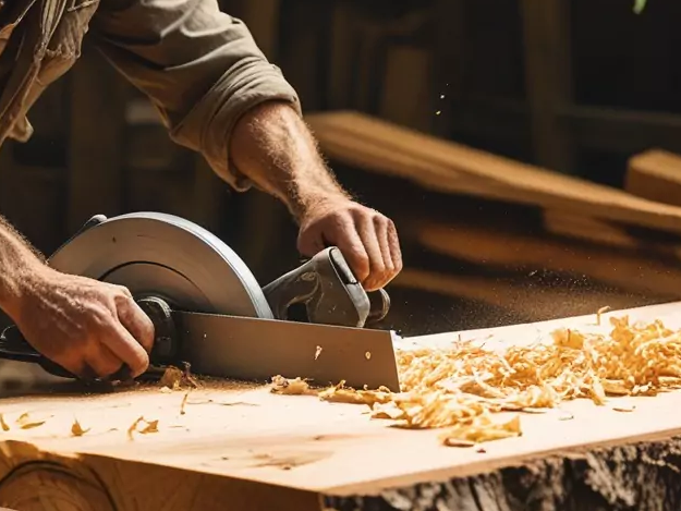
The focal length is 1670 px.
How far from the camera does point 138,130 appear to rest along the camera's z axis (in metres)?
5.99

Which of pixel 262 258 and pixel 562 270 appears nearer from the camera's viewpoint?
pixel 562 270

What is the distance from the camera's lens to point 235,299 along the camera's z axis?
8.31ft

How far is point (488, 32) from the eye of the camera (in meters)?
5.26

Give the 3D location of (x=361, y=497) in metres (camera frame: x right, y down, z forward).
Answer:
(0.02, 0.26, 1.79)

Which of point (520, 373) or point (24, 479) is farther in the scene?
point (520, 373)

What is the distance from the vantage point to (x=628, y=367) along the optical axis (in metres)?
2.52

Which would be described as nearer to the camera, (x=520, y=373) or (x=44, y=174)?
(x=520, y=373)

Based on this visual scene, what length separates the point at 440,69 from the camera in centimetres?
525

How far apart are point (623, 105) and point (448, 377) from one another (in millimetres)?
2610

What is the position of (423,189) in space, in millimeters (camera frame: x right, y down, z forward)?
(240, -193, 4843)

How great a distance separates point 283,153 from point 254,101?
12cm

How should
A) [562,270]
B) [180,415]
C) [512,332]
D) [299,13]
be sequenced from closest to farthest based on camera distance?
[180,415], [512,332], [562,270], [299,13]

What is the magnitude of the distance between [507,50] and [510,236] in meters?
0.79

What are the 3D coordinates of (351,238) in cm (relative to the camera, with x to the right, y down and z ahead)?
(2, -3, 280)

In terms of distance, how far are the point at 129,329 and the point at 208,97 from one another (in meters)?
0.84

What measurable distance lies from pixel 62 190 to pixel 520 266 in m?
2.03

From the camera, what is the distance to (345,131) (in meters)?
5.08

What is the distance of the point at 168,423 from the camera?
7.24ft

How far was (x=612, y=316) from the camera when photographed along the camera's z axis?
2.97m

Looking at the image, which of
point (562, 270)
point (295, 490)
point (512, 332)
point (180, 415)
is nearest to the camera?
point (295, 490)

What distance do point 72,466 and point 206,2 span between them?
4.71ft

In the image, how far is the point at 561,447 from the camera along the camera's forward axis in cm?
202
